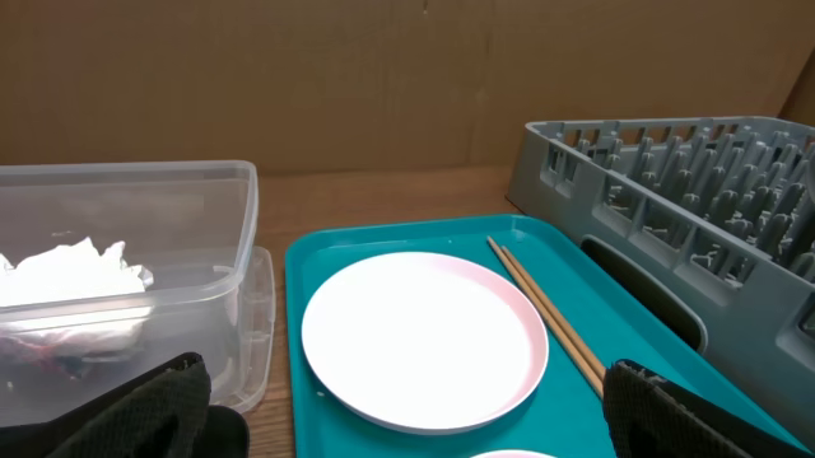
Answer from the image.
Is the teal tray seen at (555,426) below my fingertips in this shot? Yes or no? Yes
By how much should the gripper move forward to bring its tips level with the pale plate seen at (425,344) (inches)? 7.1 in
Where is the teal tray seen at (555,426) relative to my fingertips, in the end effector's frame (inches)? 3.9 in right, 6.5 in down and 4.6 in forward
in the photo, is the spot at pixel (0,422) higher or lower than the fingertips Lower
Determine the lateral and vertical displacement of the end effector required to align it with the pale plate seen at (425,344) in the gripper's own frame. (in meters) 0.014 m right and 0.150 m down
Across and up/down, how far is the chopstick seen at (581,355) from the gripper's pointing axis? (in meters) 0.136 m right and 0.158 m down
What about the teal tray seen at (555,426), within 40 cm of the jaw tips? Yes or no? Yes
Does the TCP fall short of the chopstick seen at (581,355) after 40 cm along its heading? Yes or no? No
